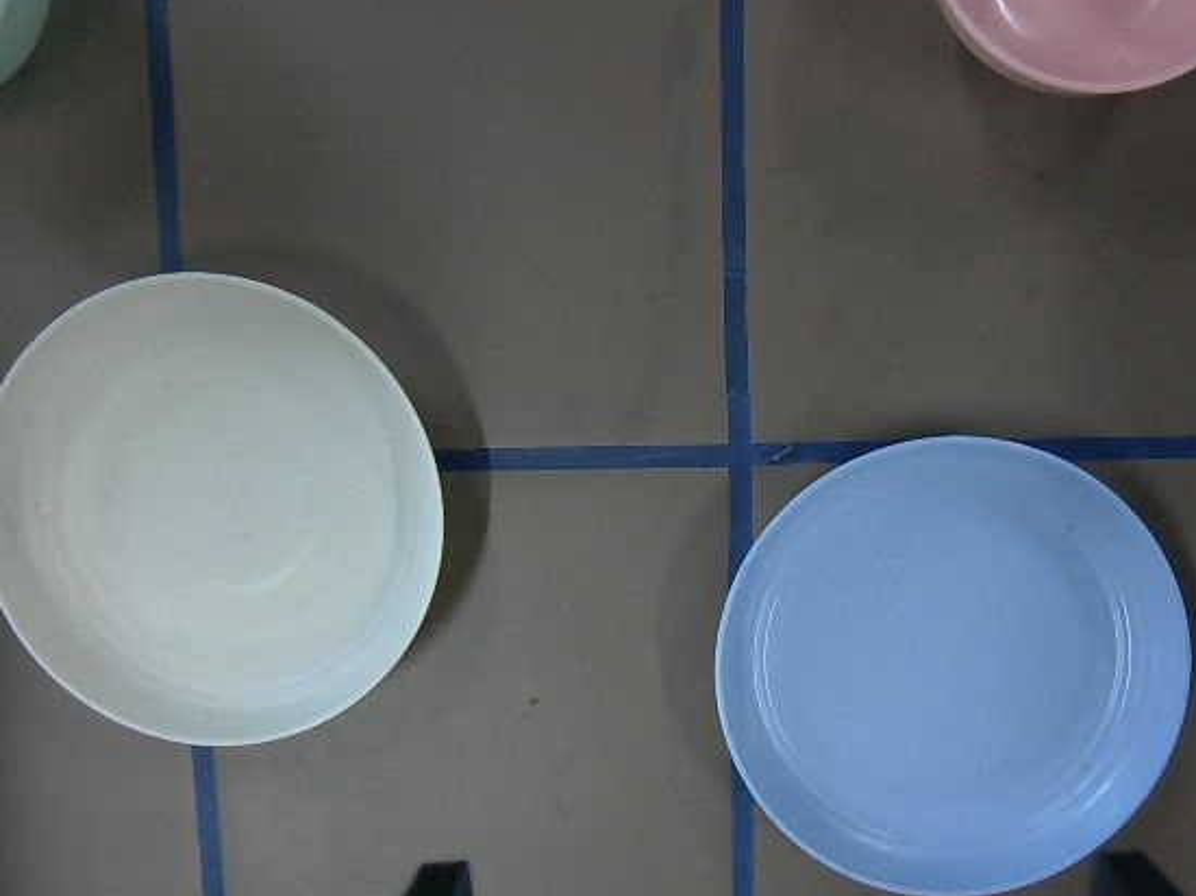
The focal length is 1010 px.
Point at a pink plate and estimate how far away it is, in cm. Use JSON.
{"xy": [1055, 42], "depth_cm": 41.3}
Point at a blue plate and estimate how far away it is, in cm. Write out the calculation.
Pixel: (953, 644)
Edges: (787, 833), (1119, 501)
Span in the image = sqrt((1119 - 787)^2 + (833 - 501)^2) = 470 px
Real span ≈ 20.3 cm
Depth = focal length * real span / span in the image = 1010 * 20.3 / 470 = 43.6 cm
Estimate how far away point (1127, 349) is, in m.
0.437
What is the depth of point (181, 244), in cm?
43.9
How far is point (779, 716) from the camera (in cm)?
45.1
